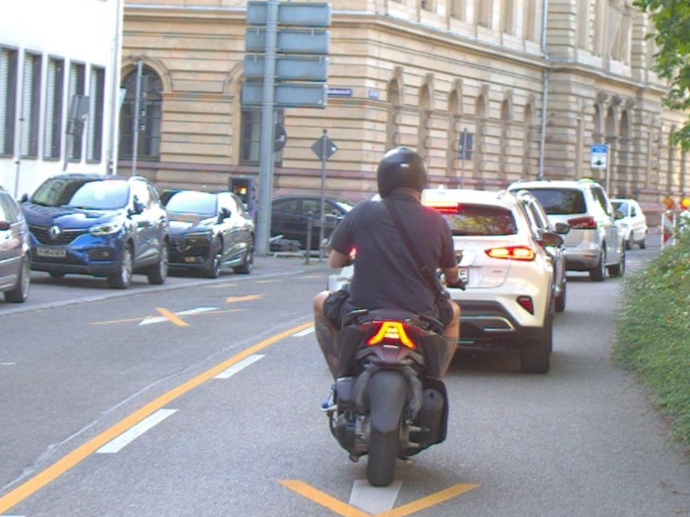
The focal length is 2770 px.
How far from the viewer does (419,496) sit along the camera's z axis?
13.7m

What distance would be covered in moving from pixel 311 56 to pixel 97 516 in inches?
1783

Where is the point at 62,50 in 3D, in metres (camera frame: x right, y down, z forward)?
(-5.43, -3.98, 53.07)

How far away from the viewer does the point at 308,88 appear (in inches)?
2265

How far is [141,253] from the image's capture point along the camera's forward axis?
3890 cm

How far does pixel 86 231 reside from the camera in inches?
1520

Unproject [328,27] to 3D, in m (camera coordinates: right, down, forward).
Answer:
(-0.35, -4.79, 57.45)

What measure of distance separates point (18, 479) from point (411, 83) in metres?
58.7

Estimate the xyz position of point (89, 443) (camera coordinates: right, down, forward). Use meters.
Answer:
(-1.49, 1.08, 16.13)

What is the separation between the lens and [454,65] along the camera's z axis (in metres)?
77.0

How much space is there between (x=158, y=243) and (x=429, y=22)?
34177 millimetres

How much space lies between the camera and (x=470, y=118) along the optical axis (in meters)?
78.9

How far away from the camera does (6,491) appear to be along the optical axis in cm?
1367

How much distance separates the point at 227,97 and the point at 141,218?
107 ft

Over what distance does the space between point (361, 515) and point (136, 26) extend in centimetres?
4687

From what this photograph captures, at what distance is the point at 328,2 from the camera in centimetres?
5745

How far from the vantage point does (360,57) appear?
232ft
